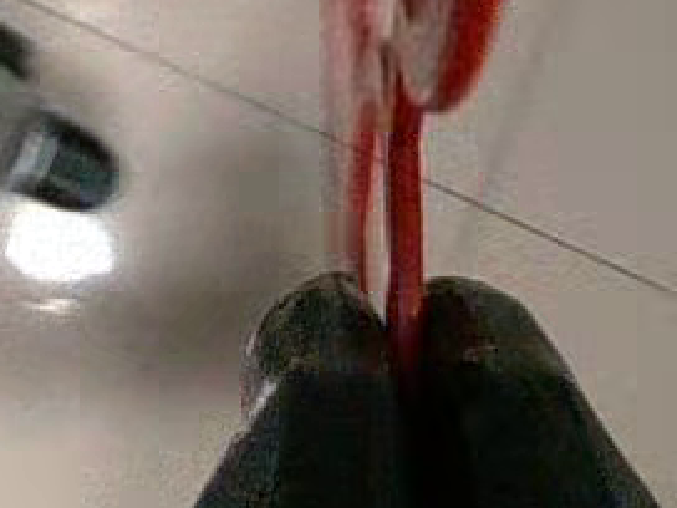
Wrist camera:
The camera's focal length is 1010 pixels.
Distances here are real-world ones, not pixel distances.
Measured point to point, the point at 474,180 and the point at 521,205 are 0.050 meters apart.
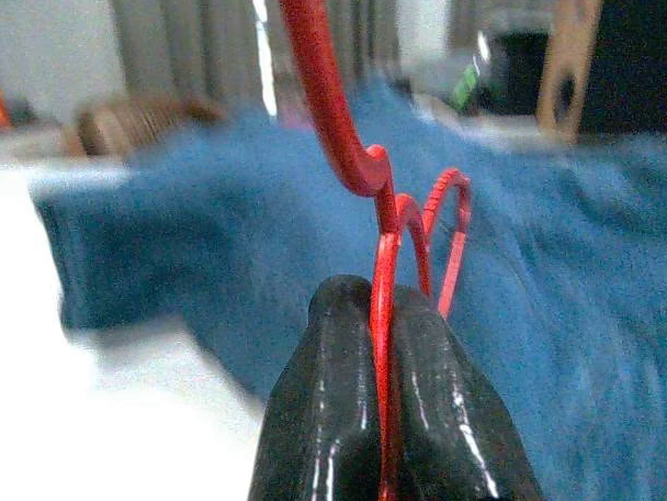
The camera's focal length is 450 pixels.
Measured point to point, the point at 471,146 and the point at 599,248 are 0.157 meters apart.
